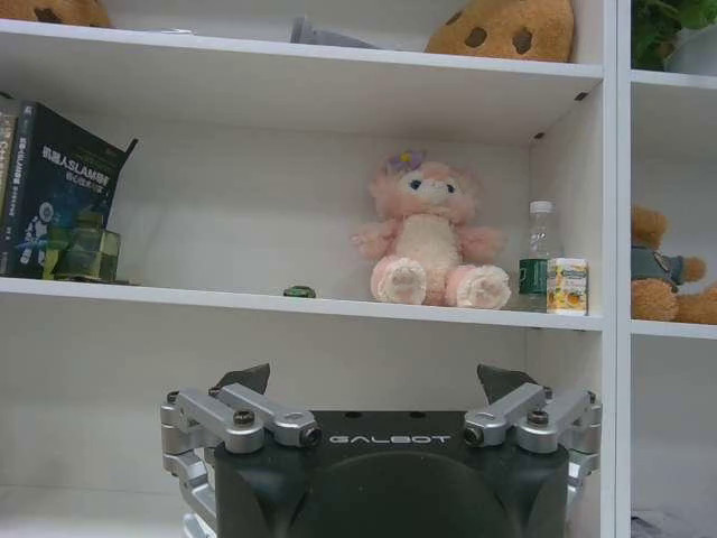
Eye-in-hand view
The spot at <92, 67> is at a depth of 26 in.
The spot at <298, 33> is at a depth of 24 in.
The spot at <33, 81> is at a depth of 28 in.
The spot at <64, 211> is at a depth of 27 in.
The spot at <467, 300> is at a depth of 23 in.
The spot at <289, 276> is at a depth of 31 in.
